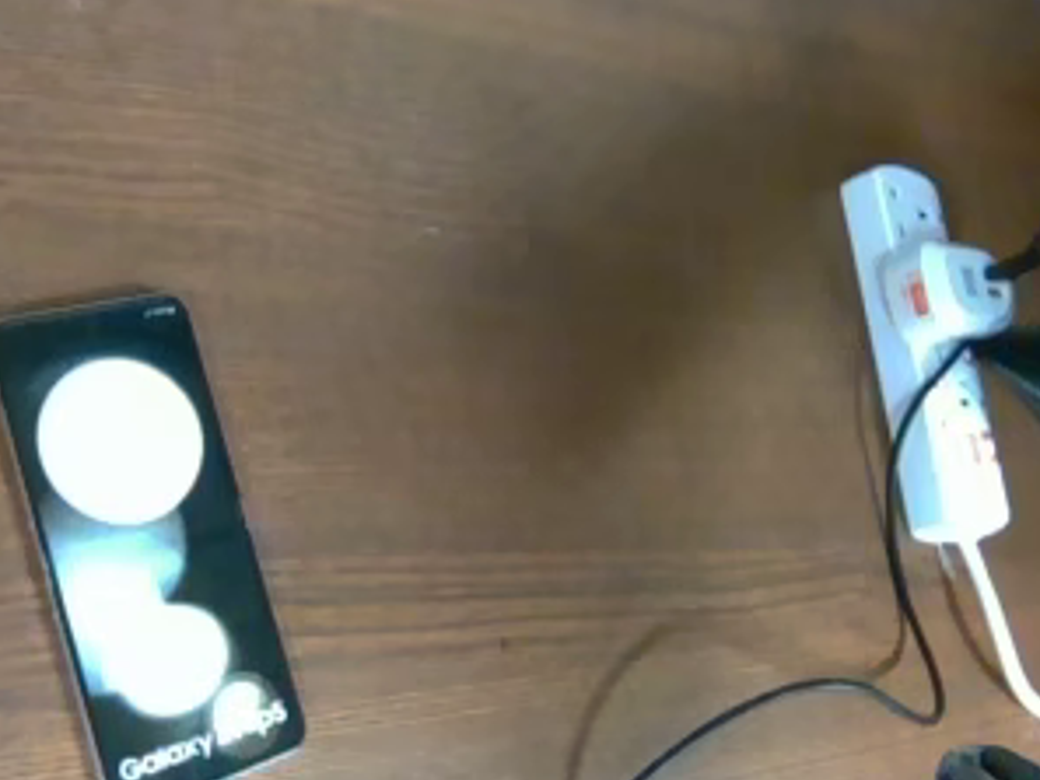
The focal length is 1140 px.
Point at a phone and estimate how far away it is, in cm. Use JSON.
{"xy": [173, 634], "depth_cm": 37.7}
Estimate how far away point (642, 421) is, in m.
0.521
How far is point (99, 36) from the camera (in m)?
0.426
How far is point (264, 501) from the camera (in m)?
0.413
